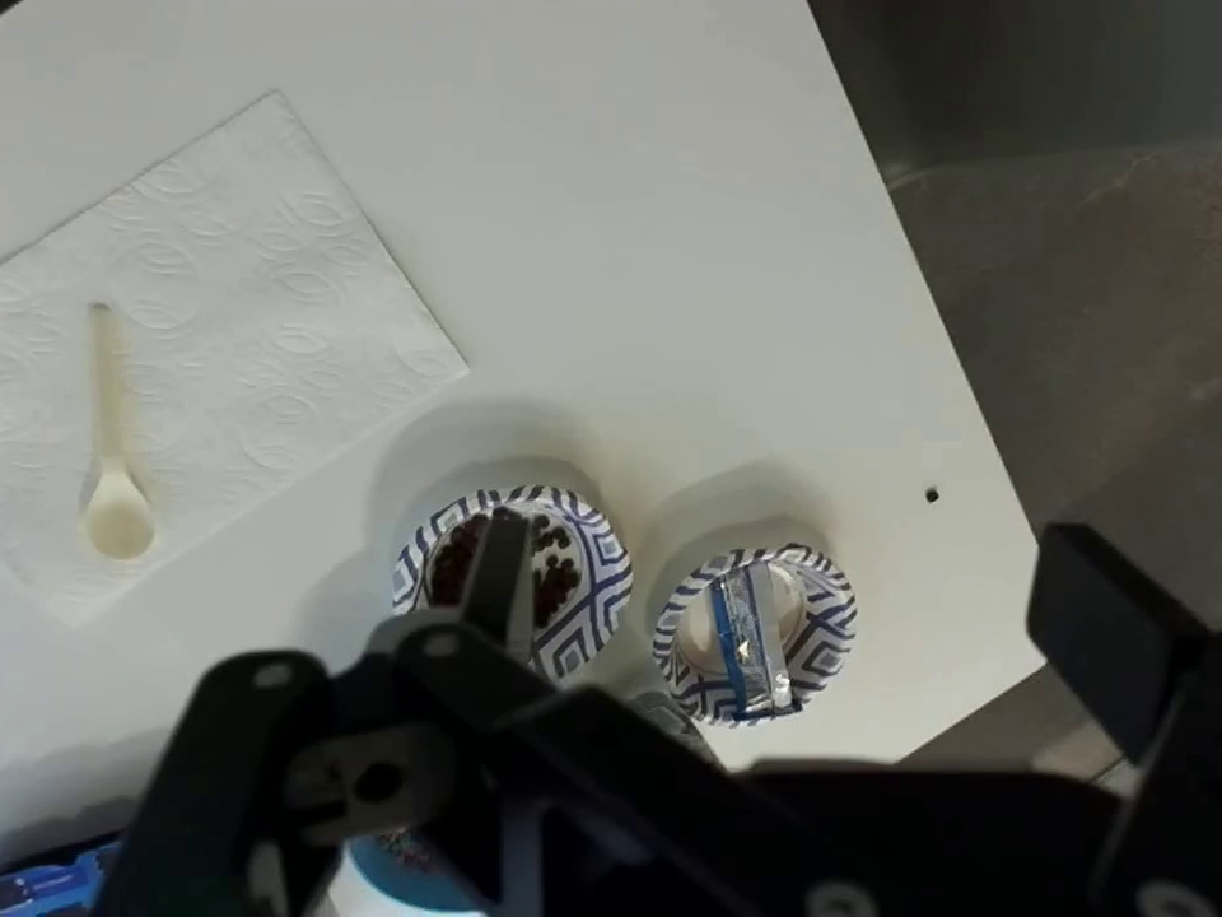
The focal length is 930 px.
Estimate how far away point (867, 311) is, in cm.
60.6
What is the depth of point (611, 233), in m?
0.547
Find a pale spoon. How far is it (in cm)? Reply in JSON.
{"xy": [120, 517], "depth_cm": 53.8}
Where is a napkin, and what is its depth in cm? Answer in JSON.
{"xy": [266, 331], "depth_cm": 52.4}
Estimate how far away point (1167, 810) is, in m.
0.080
